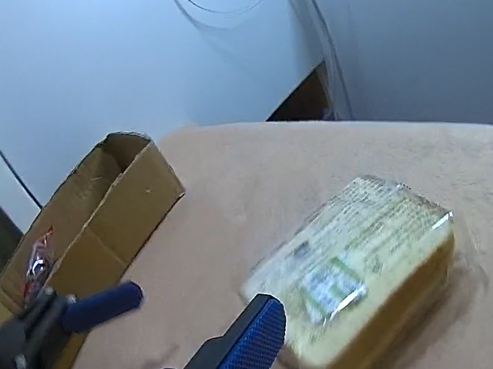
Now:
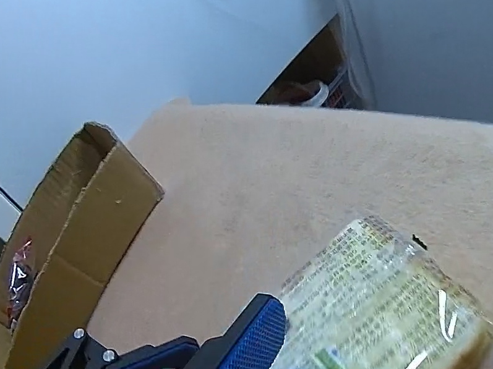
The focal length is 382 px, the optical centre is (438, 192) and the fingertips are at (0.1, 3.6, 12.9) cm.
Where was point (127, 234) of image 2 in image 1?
[151, 222]
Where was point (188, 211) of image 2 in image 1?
[207, 200]
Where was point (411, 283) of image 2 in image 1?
[399, 203]
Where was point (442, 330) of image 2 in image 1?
[424, 227]
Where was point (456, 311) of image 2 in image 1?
[433, 214]
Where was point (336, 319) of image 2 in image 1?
[346, 233]
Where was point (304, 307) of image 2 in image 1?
[321, 232]
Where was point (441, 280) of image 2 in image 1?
[420, 199]
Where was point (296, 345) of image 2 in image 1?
[315, 257]
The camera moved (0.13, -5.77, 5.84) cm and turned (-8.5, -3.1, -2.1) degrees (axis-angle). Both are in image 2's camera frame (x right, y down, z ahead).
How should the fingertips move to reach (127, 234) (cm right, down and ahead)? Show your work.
Same point in image 1: (151, 222)
Lens distortion: too large to triangulate
Depth ≈ 22.8 cm
Right of the camera ≈ -24.8 cm
Down from the camera ≈ 3.4 cm
From the fingertips = (right, down, depth) - fingertips = (-24.8, 3.4, 22.8) - (0.1, 3.6, 12.9) = (-24.9, -0.2, 9.9) cm
Is that point where the fingertips would close? no
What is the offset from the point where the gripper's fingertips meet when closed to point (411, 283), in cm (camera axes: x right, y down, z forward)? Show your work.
Same point in image 1: (399, 203)
Lens distortion: small
With the camera's turn undone = (399, 203) rotated by (8.5, 3.1, 2.1) degrees = (420, 145)
Parallax in y = 145 - 283 = -138 px
Pixels from centre = 145 - 192 = -47 px
Depth = (focal length × move down - pixels from centre × move ahead) / parallax = (382 × (-5.77) - (-47) × 5.84) / (-138) = (-2204.14 - (-274.48)) / (-138) = -1929.66 / (-138) = 14.0 cm
Right of the camera = (x - centre x) × depth / focal length = (411 - 438) × 14.0 / 382 = -1.0 cm
Down from the camera = (y - centre y) × depth / focal length = (283 - 192) × 14.0 / 382 = 3.3 cm
From the fingertips = (right, down, depth) - fingertips = (-1.0, 3.3, 14.0) - (0.1, 3.6, 12.9) = (-1.1, -0.3, 1.1) cm
Is that point where the fingertips would close? maybe
